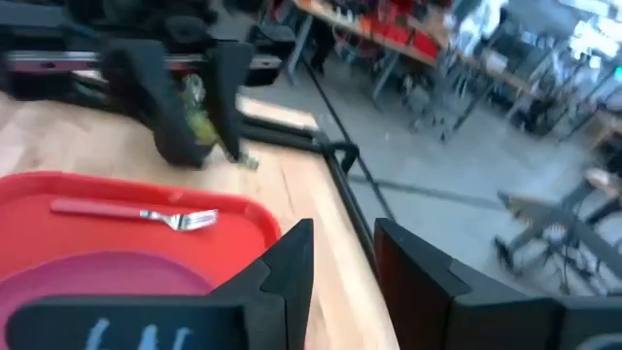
| the spot at pixel (385, 195) depth estimate | 2.42 metres. |
| estimated 3D distance, the spot at pixel (372, 191) to the spot at pixel (211, 80) | 2.24 metres. |
| Euclidean distance the spot at pixel (423, 108) to the spot at pixel (385, 195) | 2.24 metres. |
| camera-to-spot at pixel (211, 80) distance | 0.21 metres. |
| farthest of the spot at pixel (383, 27) and the spot at pixel (372, 191) | The spot at pixel (383, 27). |
| foreground pick, the spot at pixel (222, 83) vs the spot at pixel (299, 195) | The spot at pixel (222, 83). |
| camera-to-spot at pixel (423, 108) distance | 4.17 metres. |
| Euclidean distance the spot at pixel (383, 27) to the spot at pixel (222, 83) | 3.53 metres. |
